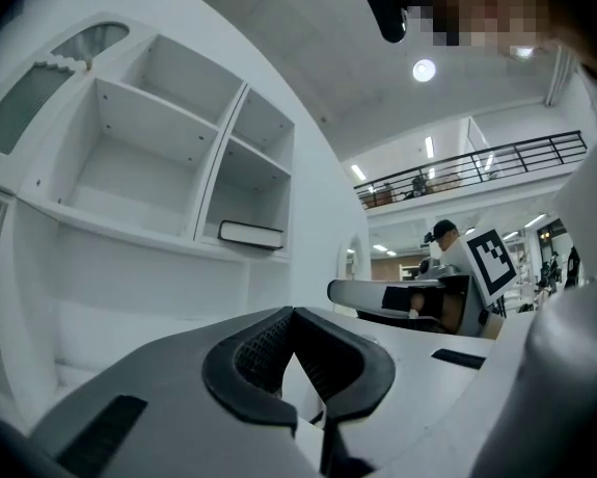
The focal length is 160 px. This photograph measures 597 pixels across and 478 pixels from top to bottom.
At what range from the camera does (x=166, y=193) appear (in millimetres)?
419

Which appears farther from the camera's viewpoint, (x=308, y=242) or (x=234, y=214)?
(x=308, y=242)

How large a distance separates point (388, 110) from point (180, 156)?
15.800ft

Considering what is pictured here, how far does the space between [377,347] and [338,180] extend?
5.422ft

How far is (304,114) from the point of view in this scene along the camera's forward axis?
124.8cm

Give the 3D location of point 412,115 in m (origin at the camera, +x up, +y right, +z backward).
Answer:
(3.053, 2.948, -2.856)

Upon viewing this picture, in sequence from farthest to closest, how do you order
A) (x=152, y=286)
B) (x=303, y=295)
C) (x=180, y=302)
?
1. (x=303, y=295)
2. (x=180, y=302)
3. (x=152, y=286)

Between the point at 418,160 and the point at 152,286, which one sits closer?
the point at 152,286

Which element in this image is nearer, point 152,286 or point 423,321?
point 423,321

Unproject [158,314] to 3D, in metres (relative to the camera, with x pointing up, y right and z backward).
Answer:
(-0.244, -0.434, -0.364)

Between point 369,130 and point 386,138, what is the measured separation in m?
0.512

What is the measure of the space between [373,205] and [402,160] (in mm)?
1748

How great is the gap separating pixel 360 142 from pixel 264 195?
4256mm

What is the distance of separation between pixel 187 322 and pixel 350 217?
5.150ft

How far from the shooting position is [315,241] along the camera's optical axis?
41.15 inches

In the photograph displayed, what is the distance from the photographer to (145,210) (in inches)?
14.42

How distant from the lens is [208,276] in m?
0.512

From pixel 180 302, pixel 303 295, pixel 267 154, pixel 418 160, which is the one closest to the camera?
pixel 180 302

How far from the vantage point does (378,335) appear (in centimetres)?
7.4

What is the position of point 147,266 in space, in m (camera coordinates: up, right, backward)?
(-0.091, -0.460, -0.364)

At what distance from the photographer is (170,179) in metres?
0.429

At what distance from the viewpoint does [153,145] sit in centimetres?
34.6

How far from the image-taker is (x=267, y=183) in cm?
60.3
